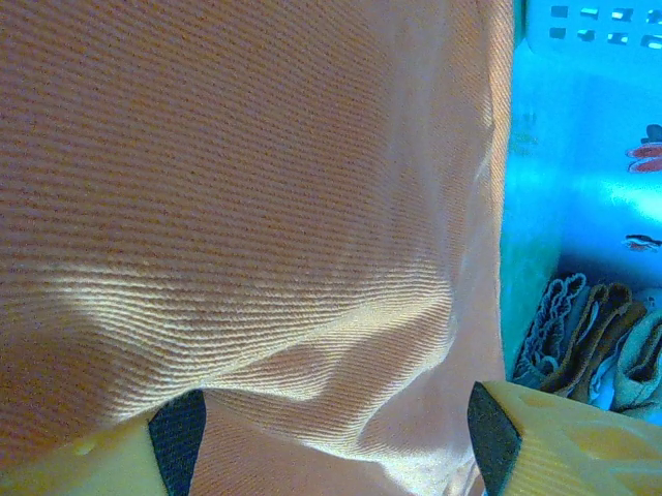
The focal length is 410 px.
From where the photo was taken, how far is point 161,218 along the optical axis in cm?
7.4

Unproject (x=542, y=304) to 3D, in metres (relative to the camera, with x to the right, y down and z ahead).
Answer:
(0.313, 0.084, 0.597)

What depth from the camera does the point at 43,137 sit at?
60 millimetres

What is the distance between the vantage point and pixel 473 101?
175mm

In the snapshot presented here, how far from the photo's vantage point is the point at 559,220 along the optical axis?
53.2 cm

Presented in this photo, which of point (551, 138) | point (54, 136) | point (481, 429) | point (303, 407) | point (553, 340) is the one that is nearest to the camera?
point (54, 136)

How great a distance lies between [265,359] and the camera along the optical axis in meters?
0.11

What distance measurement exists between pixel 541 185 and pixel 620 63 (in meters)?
0.19

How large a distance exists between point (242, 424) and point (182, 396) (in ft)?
0.11

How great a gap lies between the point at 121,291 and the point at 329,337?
0.220ft

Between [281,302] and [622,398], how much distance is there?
586mm

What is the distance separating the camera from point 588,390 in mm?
516

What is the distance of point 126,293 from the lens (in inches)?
2.80

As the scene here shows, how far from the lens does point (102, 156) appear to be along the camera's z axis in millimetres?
67

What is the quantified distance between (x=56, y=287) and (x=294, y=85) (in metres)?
0.06

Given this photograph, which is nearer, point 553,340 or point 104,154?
point 104,154

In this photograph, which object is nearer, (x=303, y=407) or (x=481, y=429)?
(x=481, y=429)

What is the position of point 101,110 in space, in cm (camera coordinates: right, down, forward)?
(-3.7, -2.2, 6.6)

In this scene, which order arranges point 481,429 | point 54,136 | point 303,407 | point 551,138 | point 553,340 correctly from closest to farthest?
point 54,136
point 481,429
point 303,407
point 551,138
point 553,340

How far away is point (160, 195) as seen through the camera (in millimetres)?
75

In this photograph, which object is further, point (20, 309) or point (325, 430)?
point (325, 430)

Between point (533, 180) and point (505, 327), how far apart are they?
0.17m

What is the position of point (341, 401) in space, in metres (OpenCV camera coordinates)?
(0.004, 0.051, 0.135)
